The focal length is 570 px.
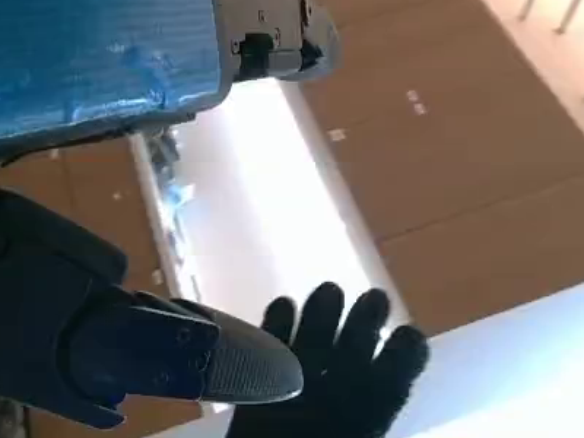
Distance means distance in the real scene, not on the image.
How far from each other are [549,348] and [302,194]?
50.38 inches

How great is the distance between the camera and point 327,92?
2.313 m

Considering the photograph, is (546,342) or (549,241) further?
(549,241)

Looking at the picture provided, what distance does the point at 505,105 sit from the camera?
7.353 feet

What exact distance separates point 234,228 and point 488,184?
928mm

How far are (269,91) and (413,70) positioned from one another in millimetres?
601

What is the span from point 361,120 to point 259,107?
1.529 ft

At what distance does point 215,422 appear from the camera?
100.9 cm

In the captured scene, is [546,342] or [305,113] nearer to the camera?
[546,342]

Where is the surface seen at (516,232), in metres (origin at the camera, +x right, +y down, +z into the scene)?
(0.749, 0.046, 2.012)

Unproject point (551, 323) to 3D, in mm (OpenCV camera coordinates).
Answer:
(461, 187, 1077)

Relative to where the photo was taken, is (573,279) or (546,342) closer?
(546,342)

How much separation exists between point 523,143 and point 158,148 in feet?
4.636

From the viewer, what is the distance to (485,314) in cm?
190.2

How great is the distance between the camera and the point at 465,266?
6.462 feet

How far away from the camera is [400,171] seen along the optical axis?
2138 mm

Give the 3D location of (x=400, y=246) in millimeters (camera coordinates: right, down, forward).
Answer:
(368, 92, 2016)

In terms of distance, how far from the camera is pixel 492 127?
220.0cm

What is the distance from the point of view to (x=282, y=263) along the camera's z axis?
6.931ft

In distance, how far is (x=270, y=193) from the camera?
7.363 feet

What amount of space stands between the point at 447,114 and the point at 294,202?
2.190 ft
